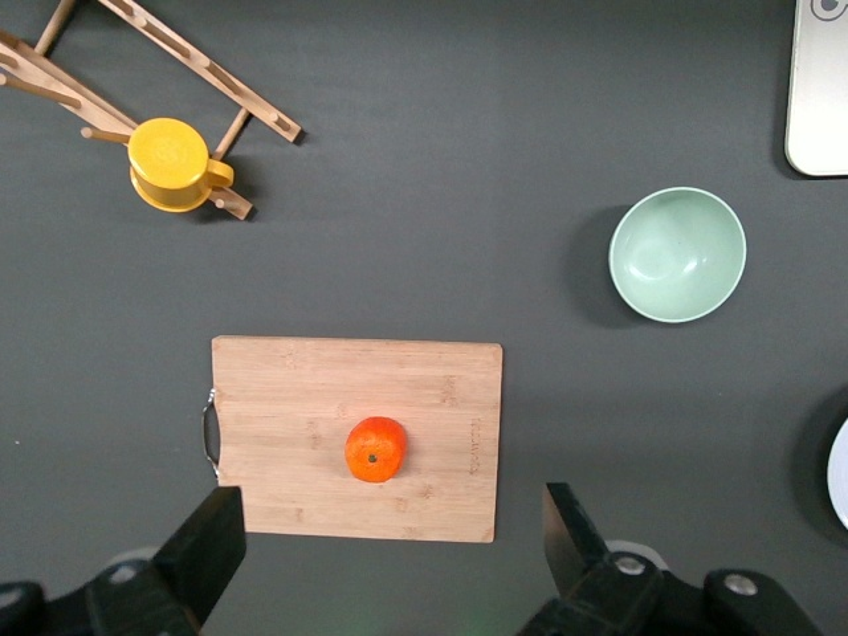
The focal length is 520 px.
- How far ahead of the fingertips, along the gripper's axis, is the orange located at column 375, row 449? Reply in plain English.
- Projected onto the approach axis, the distance from the fingertips to the orange located at column 375, row 449 comes to 37 cm.
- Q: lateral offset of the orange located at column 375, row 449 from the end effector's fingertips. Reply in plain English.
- Lining my fingers up with the orange located at column 375, row 449 takes a sideways move of 5 cm to the left.
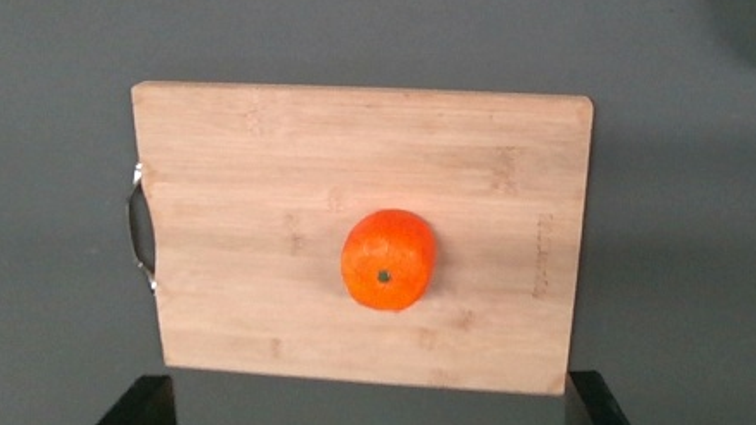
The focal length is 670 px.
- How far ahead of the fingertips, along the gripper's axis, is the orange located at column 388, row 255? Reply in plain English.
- Projected onto the approach axis, the distance from the fingertips to the orange located at column 388, row 255 comes to 28 cm.
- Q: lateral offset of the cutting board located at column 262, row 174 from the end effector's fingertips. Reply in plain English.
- Lining my fingers up with the cutting board located at column 262, row 174 takes a sideways move of 10 cm to the left.
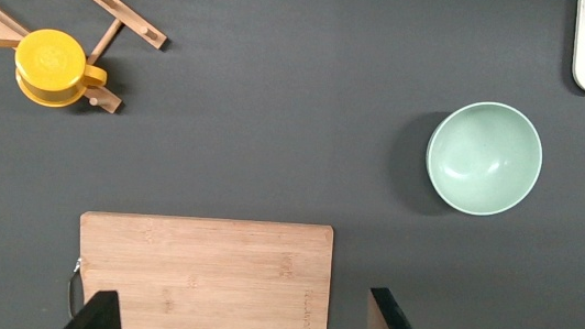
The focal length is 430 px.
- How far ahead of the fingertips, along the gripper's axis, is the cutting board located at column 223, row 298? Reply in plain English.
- Projected onto the approach axis, the distance from the fingertips to the cutting board located at column 223, row 298 comes to 39 cm.
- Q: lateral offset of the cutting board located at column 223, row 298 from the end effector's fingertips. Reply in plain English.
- Lining my fingers up with the cutting board located at column 223, row 298 takes a sideways move of 6 cm to the left.
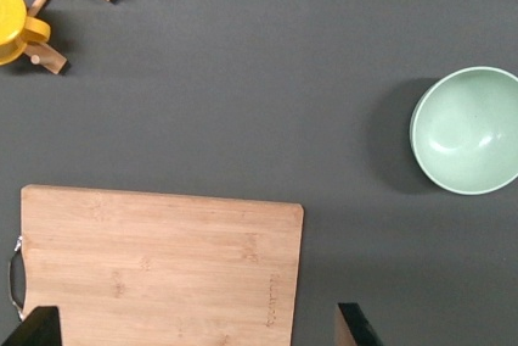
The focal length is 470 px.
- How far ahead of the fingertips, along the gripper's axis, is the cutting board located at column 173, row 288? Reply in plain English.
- Projected onto the approach axis, the distance from the fingertips to the cutting board located at column 173, row 288 comes to 39 cm.
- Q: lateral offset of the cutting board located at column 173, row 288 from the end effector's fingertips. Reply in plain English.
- Lining my fingers up with the cutting board located at column 173, row 288 takes a sideways move of 6 cm to the left.
